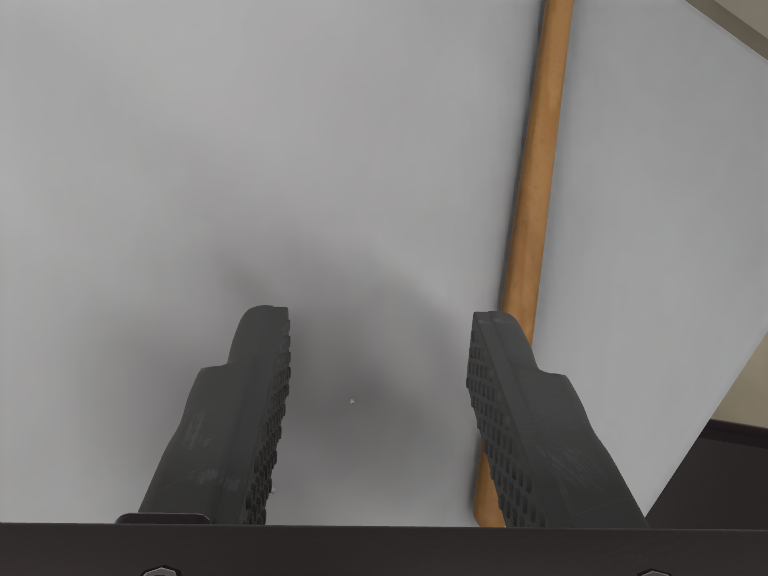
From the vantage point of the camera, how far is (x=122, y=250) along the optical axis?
241 mm

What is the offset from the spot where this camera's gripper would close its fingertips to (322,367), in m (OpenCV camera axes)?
(-0.021, 0.014, 0.073)

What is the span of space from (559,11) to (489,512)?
18.8cm

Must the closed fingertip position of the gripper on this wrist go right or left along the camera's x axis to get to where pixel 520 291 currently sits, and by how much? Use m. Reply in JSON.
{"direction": "right", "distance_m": 0.049}

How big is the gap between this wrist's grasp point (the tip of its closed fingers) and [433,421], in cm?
8.1

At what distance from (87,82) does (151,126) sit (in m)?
0.03

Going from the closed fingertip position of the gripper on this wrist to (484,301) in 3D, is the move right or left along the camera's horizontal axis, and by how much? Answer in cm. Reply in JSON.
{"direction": "right", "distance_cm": 3.8}

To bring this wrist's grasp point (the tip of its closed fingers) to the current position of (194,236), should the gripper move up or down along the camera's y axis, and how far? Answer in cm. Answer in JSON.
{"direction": "up", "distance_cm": 3.2}

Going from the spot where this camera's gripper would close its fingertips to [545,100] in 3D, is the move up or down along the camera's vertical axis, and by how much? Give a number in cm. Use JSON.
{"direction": "up", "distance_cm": 8.4}

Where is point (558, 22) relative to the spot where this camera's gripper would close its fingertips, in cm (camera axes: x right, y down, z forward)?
(6.8, -11.6, 9.7)

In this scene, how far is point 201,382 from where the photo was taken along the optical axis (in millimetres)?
125

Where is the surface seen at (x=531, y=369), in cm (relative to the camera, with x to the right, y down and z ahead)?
(2.9, 1.6, 13.4)

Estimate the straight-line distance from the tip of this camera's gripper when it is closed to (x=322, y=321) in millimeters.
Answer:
80

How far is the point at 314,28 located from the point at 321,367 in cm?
13.4

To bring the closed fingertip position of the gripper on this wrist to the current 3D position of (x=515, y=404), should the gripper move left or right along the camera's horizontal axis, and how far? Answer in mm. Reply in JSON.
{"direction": "right", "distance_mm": 25}

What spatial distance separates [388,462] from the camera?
9.09 inches

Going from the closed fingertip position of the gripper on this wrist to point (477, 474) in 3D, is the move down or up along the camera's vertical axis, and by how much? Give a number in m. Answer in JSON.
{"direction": "down", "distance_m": 0.049}

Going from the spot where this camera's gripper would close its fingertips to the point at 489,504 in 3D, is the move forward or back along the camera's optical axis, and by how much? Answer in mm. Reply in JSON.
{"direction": "forward", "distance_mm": 56}

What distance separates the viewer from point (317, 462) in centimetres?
22.9

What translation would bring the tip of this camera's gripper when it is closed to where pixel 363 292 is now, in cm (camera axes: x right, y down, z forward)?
(-0.6, -1.2, 8.0)
